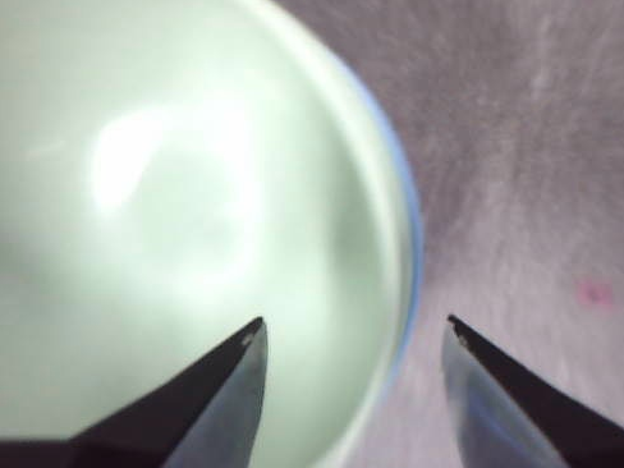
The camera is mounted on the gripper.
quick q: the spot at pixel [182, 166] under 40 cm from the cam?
yes

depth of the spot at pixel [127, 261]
Estimated at 21 cm.

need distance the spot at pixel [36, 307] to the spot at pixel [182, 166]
Around 6 cm.

